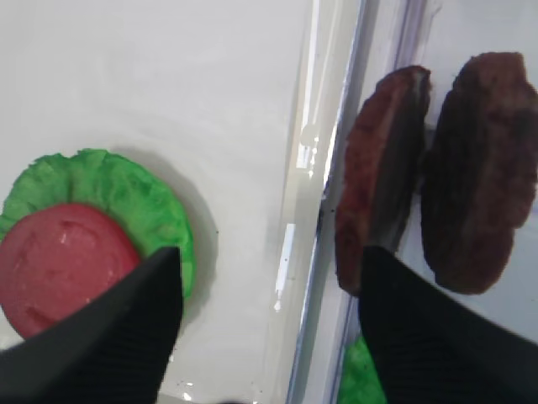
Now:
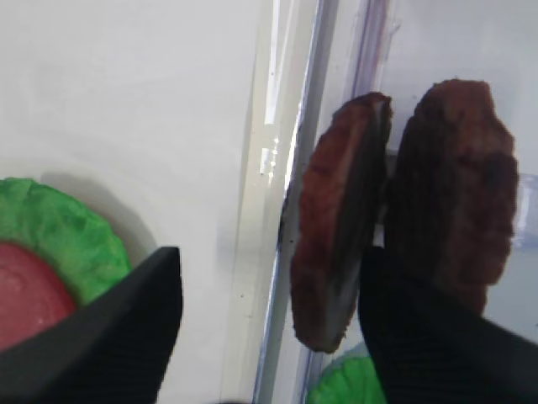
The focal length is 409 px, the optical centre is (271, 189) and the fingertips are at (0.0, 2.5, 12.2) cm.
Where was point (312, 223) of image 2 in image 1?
[356, 173]
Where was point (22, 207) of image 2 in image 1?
[96, 174]
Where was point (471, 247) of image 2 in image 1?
[498, 193]
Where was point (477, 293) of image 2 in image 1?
[505, 235]
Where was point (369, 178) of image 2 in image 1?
[407, 143]
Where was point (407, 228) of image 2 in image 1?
[441, 191]
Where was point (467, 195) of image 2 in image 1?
[497, 147]
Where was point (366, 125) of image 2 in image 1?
[406, 91]
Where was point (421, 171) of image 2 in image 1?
[457, 137]
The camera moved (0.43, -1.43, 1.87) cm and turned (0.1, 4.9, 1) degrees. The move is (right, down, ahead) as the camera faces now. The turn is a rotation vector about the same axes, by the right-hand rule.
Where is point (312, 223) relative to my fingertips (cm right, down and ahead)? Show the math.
Same point in image 1: (356, 173)
Lens distortion: small
Corrected for the turn = (356, 173) rotated by (-0.1, -4.9, -1) degrees = (320, 173)
Shift in y = 173 - 223 = -50 px
Pixels from centre = 173 - 189 = -16 px
Depth = (focal length * move down - pixels from centre * move ahead) / shift = (409 * (-1.43) - (-16) * 1.87) / (-50) = (-584.87 - (-29.92)) / (-50) = -554.95 / (-50) = 11.1 cm
Right of the camera = (x - centre x) * depth / focal length = (312 - 271) * 11.1 / 409 = 1.1 cm
Down from the camera = (y - centre y) * depth / focal length = (223 - 189) * 11.1 / 409 = 0.9 cm
Offset = (right, down, depth) - fingertips = (1.1, 0.9, 11.1) - (0.0, 2.5, 12.2) = (1.1, -1.6, -1.1) cm
Between the fingers? no
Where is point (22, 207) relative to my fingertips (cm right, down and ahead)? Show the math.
Same point in image 1: (96, 174)
Lens distortion: small
Corrected for the turn = (96, 174) rotated by (-0.1, -4.9, -1) degrees = (53, 178)
Shift in x = 53 - 22 = 31 px
Pixels from centre = 53 - 271 = -218 px
Depth = (focal length * move right - pixels from centre * move ahead) / shift = (409 * 0.43 - (-218) * 1.87) / 31 = (175.87 - (-407.66)) / 31 = 583.53 / 31 = 18.8 cm
Right of the camera = (x - centre x) * depth / focal length = (22 - 271) * 18.8 / 409 = -11.4 cm
Down from the camera = (y - centre y) * depth / focal length = (207 - 189) * 18.8 / 409 = 0.8 cm
Offset = (right, down, depth) - fingertips = (-11.4, 0.8, 18.8) - (0.0, 2.5, 12.2) = (-11.4, -1.7, 6.6) cm
Between the fingers? no
